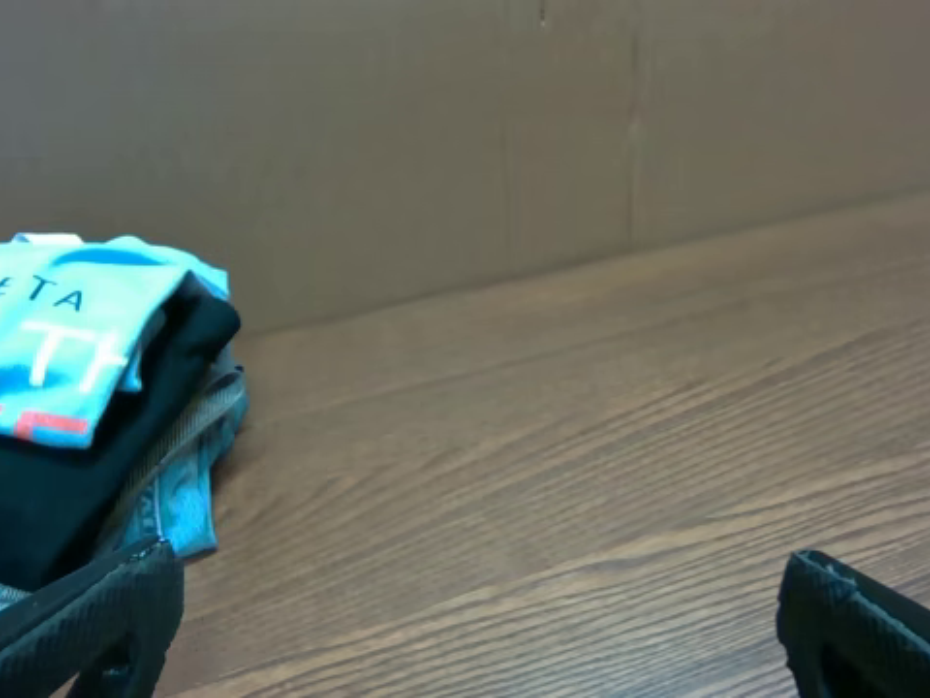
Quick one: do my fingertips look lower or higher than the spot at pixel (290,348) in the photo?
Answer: The fingertips are lower in the photo.
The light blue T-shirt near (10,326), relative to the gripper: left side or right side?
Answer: left
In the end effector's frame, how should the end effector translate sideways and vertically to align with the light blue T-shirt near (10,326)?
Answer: Move the gripper 21.9 cm left and 4.4 cm down.
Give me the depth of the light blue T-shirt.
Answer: 28.8 cm, roughly.
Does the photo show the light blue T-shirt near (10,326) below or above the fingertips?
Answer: In the photo, the light blue T-shirt near (10,326) is above the fingertips.
